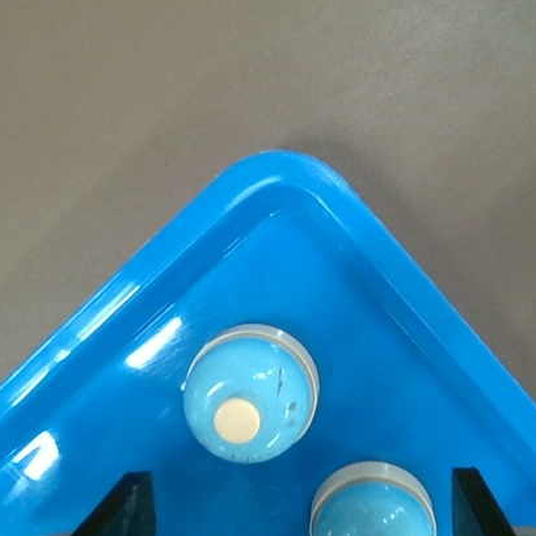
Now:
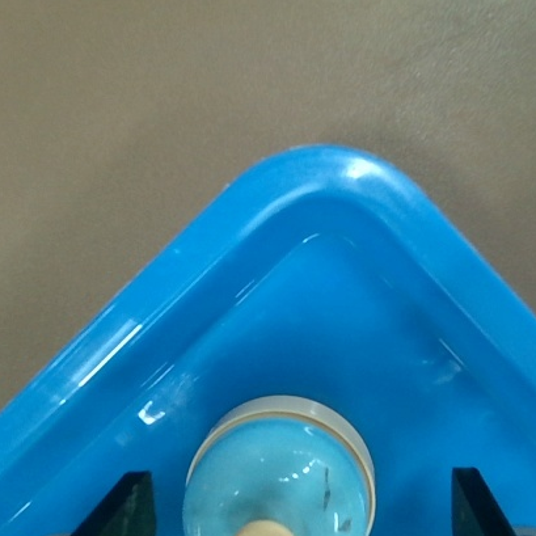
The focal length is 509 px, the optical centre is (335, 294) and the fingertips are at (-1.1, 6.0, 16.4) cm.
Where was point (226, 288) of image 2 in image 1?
[214, 247]
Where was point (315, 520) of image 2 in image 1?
[271, 401]
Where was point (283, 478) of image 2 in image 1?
[252, 375]
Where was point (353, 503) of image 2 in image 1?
[298, 393]
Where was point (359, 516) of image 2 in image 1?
[303, 402]
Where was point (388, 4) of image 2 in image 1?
[335, 45]
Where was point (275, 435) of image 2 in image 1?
[249, 348]
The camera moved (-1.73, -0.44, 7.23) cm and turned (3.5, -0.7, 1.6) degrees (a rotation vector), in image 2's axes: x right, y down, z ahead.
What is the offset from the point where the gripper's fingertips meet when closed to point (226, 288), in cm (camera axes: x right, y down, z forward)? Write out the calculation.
Match in image 1: (214, 247)
Lens distortion: small
With the camera's turn undone = (214, 247) rotated by (-3.5, 0.7, -1.6) degrees = (220, 282)
Parallax in x = 220 − 226 = -6 px, too small to triangulate
Estimated depth ≈ 16.0 cm
Right of the camera = (x − centre x) × depth / focal length = (226 − 335) × 16.0 / 509 = -3.4 cm
Down from the camera = (y − centre y) × depth / focal length = (288 − 294) × 16.0 / 509 = -0.2 cm
From the fingertips = (right, down, depth) − fingertips = (-3.4, -0.2, 16.0) − (-1.1, 6.0, 16.4) = (-2.3, -6.2, -0.4) cm
If I closed now, would that point be between the fingertips? no
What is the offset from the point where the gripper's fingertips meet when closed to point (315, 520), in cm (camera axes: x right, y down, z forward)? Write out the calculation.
Match in image 1: (271, 401)
Lens distortion: small
With the camera's turn undone = (271, 401) rotated by (-3.5, 0.7, -1.6) degrees = (280, 435)
Parallax in y = 435 − 520 = -85 px
Pixels from centre = 435 − 294 = 141 px
Depth = (focal length × move down − pixels from centre × move ahead) / parallax = (509 × (-0.44) − 141 × 7.23) / (-85) = (-223.96 − 1019.43) / (-85) = -1243.39 / (-85) = 14.6 cm
Right of the camera = (x − centre x) × depth / focal length = (315 − 335) × 14.6 / 509 = -0.6 cm
Down from the camera = (y − centre y) × depth / focal length = (520 − 294) × 14.6 / 509 = 6.5 cm
From the fingertips = (right, down, depth) − fingertips = (-0.6, 6.5, 14.6) − (-1.1, 6.0, 16.4) = (0.5, 0.5, -1.8) cm
If I closed now, would that point be between the fingertips? yes
